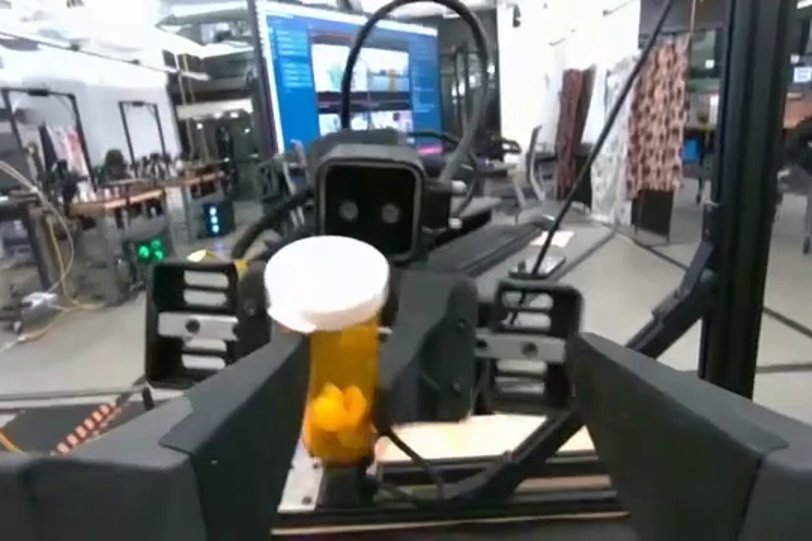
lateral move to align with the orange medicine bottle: left: 2.5 cm
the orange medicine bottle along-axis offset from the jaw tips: 1.8 cm
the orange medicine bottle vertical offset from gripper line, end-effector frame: up: 1.3 cm
